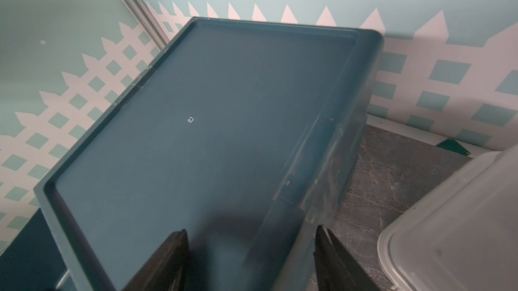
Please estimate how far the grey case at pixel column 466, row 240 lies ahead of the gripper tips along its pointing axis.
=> Roughly 3.0 centimeters ahead of the tips.
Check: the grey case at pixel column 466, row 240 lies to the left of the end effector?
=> no
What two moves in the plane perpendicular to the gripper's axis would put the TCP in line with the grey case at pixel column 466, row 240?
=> Shift 14.3 centimeters right and 3.2 centimeters down.
